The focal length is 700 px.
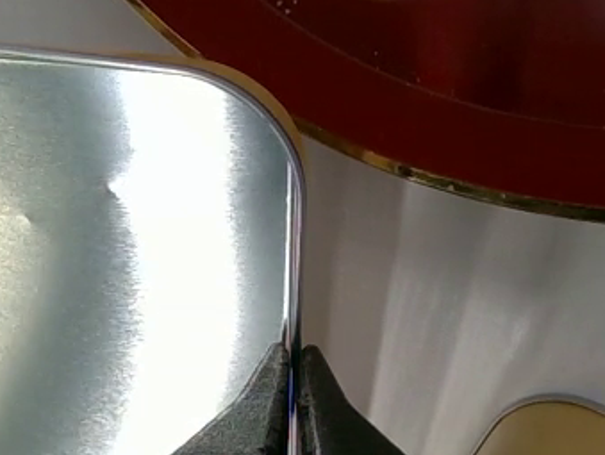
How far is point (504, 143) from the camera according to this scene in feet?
0.44

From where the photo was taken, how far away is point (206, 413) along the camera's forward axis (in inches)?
6.66

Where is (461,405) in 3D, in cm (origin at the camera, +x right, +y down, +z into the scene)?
(4.0, 4.5, 17.4)

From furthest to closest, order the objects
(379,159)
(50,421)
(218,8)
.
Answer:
(50,421) > (218,8) > (379,159)

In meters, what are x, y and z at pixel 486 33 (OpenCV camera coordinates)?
(0.036, -0.038, 0.140)

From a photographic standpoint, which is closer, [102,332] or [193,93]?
[193,93]

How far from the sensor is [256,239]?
152 millimetres

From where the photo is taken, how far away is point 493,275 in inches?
6.24

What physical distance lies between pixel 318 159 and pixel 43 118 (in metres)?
0.06

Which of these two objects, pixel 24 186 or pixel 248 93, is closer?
pixel 248 93

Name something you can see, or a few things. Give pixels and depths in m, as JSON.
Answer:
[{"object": "red plate", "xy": [445, 9], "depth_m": 0.143}]

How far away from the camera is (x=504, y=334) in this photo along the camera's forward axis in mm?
162

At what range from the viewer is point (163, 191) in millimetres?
155

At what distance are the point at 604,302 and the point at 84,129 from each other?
11.9cm

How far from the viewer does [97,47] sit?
19.4 centimetres

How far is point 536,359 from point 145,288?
3.66 inches

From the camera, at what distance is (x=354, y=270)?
17.6 centimetres

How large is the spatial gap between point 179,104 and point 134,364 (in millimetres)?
66
